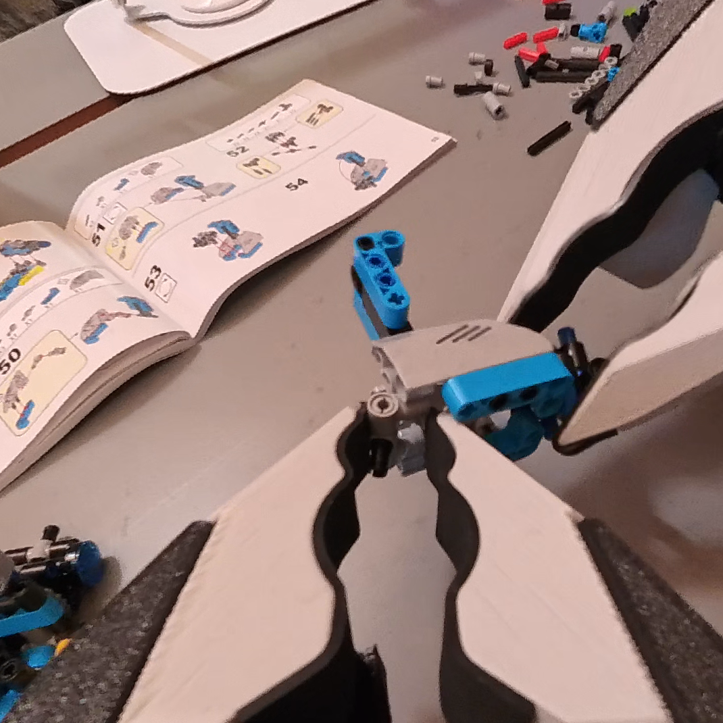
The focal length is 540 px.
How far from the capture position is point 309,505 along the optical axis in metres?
0.095

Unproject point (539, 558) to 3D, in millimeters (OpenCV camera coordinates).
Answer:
(28, 32, 80)

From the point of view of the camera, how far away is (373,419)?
0.416 ft

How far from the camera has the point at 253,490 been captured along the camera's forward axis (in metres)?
0.101

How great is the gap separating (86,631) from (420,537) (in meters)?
0.128

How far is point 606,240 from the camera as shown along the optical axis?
0.144 metres

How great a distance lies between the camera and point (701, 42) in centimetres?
13.7

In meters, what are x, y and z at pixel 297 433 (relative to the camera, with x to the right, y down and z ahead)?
(-0.025, 0.032, 0.221)

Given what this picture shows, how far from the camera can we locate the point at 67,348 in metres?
0.246

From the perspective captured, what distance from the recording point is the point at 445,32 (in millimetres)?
411

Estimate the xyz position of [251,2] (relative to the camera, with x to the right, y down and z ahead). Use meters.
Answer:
(-0.077, -0.254, 0.468)

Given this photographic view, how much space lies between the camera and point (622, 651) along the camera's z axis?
0.063m

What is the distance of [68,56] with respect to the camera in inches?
18.94
